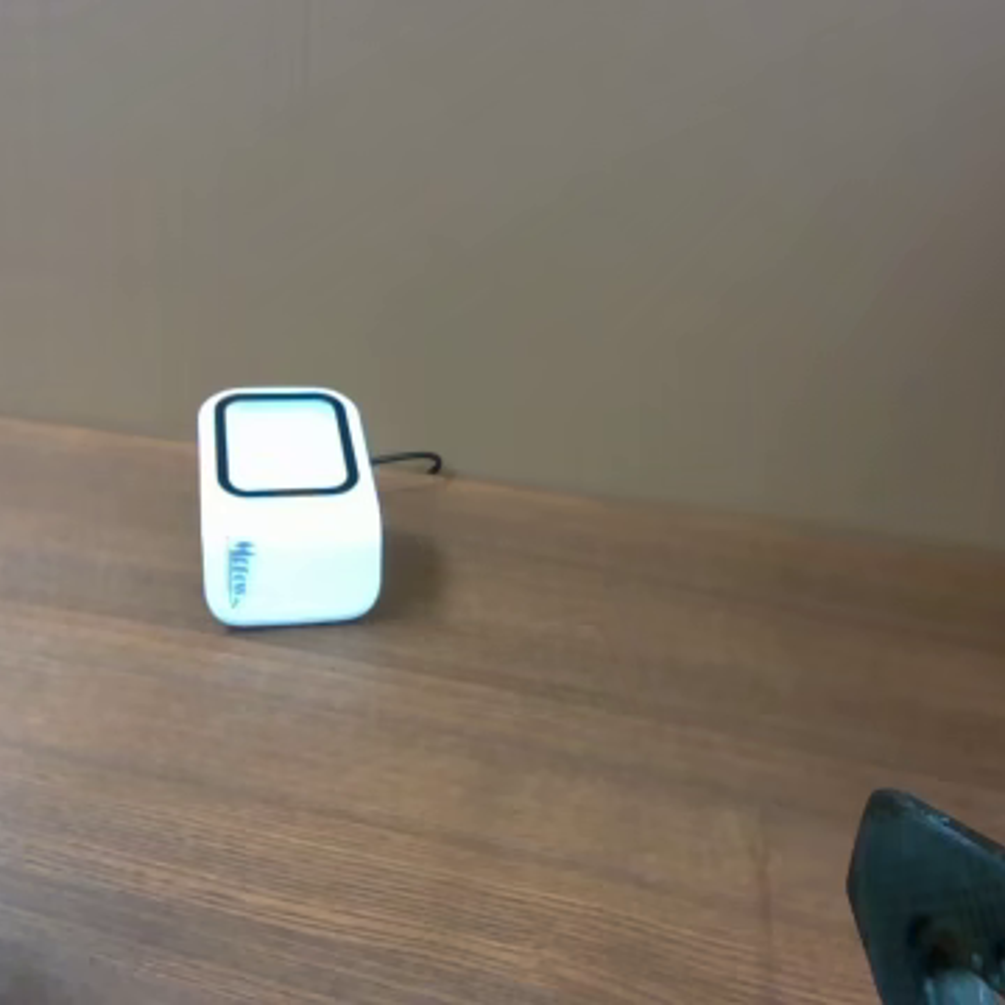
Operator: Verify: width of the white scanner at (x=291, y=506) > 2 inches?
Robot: Yes
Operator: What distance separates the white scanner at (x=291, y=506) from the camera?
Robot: 44.8 centimetres
